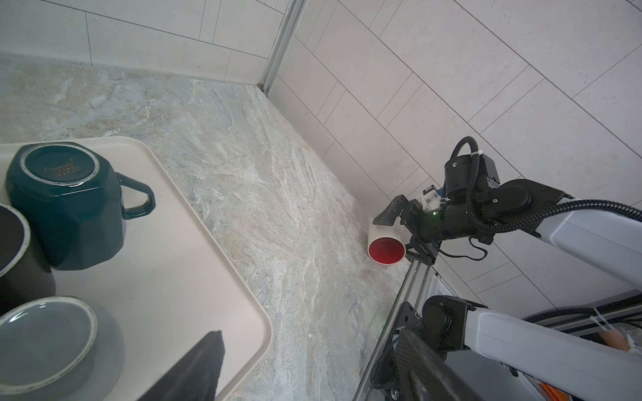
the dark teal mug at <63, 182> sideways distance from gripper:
Left 206 mm.
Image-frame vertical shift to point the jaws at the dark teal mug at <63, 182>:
Up.
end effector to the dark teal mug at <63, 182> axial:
114 mm.
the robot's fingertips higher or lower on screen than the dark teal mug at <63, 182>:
Lower.
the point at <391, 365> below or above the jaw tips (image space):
Below.
